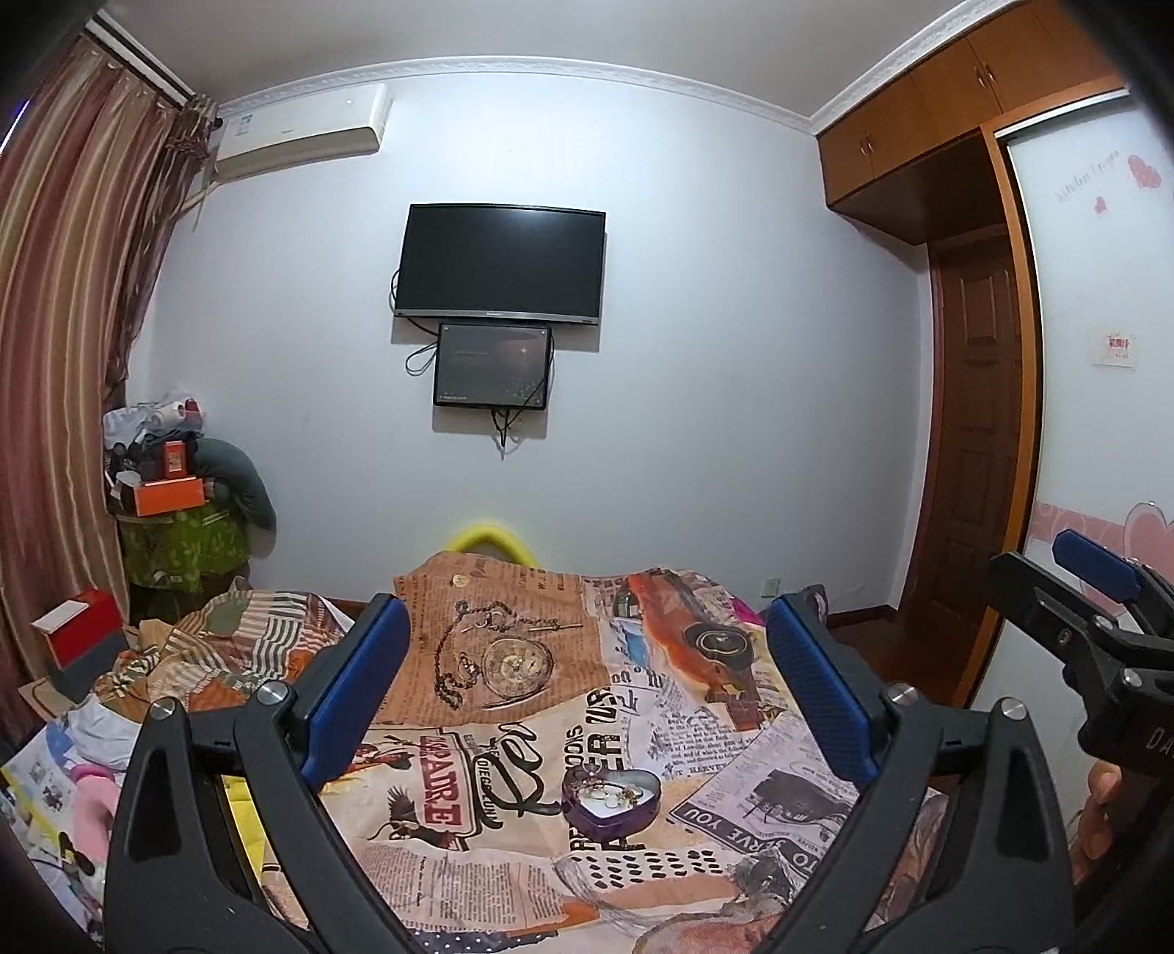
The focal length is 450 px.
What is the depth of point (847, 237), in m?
1.695
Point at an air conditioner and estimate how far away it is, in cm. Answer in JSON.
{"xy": [305, 133], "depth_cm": 116.0}
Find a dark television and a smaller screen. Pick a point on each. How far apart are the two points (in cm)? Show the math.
Dark television: pixel (501, 263), depth ≈ 145.1 cm
Smaller screen: pixel (492, 365), depth ≈ 149.7 cm
Offset across the image ≈ 37.2 cm
Depth offset = 149.7 - 145.1 = 4.6 cm
Distance = √(offset across the image² + depth offset²) = √(37.2² + 4.6²) = 37.5 cm
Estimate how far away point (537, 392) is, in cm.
153.7
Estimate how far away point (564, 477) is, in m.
1.665
